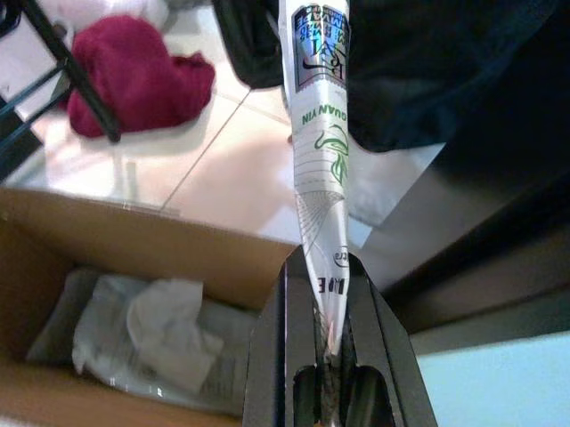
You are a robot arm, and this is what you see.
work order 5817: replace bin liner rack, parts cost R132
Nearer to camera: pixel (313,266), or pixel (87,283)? pixel (313,266)
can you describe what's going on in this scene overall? a dark gripper is holding a long, narrow white wrapper with green and dark printing on it. below to the left is an open cardboard box with some crumpled white and greyish packaging inside. behind that there's a pale tiled floor with a dark red bundle of cloth and some black items.
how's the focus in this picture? it's a bit soft and grainy, with the background blurrier than the wrapper up front.
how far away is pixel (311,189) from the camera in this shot 8.3 centimetres
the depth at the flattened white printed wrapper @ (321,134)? 8.9 centimetres
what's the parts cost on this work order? R132
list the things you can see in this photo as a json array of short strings ["white printed wrapper", "dark gripper fingers", "cardboard box", "crumpled white tissue or paper", "grey plastic packaging", "dark red cloth", "tiled floor", "black fabric or bag", "dark metal bars", "pale blue surface"]
